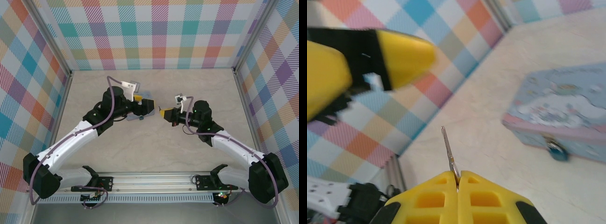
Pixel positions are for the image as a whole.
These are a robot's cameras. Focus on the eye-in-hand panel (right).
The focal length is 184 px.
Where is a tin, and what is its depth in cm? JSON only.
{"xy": [569, 103], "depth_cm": 26.4}
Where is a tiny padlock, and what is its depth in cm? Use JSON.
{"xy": [557, 151], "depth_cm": 28.2}
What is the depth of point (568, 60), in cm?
42.2
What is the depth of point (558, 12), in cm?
58.4
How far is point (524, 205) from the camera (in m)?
0.06
